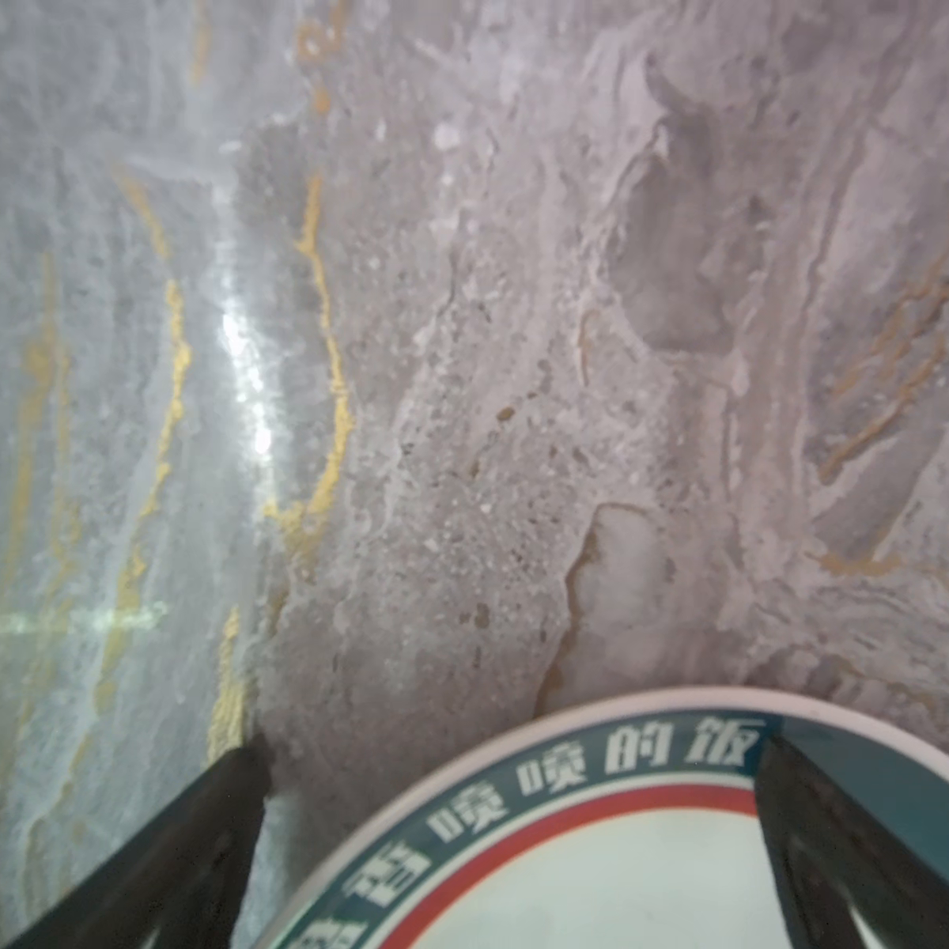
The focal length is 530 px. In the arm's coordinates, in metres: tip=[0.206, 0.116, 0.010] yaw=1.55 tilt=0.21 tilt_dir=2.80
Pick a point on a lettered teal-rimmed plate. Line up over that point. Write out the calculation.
Lettered teal-rimmed plate: at (582, 835)
Spot straight below the gripper: (505, 770)
Error right in the picture ~ 0.014 m
Error up in the picture ~ -0.015 m
Picture right, in the arm's axes = (cos(yaw), sin(yaw)) = (cos(1.55), sin(1.55)) = (0.021, 1.000)
Picture up, in the arm's axes = (-sin(yaw), cos(yaw)) = (-1.000, 0.021)
Move = error right * picture right + error up * picture up = 0.014 * (0.021, 1.000) + (-0.015) * (-1.000, 0.021) = (0.015, 0.014) m
New position = tip + move = (0.206, 0.116) + (0.015, 0.014) = (0.221, 0.130) m
Distance to move = sqrt(0.015**2 + 0.014**2) = 0.021 m
Lined up before the move (within 0.02 m)? 0.021 >= 0.02, so no
